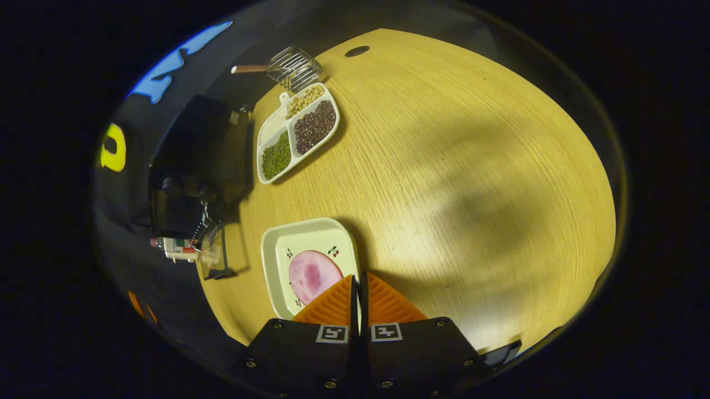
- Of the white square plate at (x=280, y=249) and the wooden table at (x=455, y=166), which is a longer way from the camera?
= white square plate
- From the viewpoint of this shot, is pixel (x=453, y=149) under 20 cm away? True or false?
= True
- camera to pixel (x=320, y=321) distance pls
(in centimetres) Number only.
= 7.2
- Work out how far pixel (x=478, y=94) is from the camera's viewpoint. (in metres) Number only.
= 0.112
